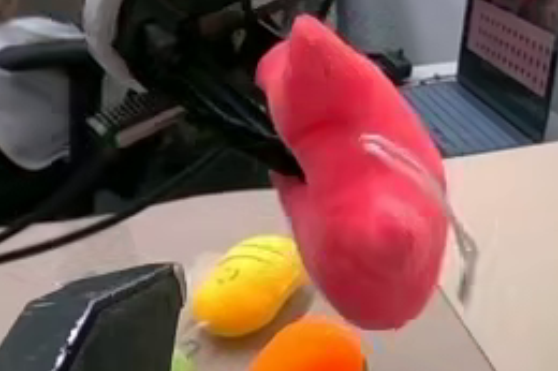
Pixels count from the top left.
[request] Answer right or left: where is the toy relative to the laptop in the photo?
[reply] left
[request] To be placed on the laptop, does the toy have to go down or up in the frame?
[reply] up
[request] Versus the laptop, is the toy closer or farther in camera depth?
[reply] closer
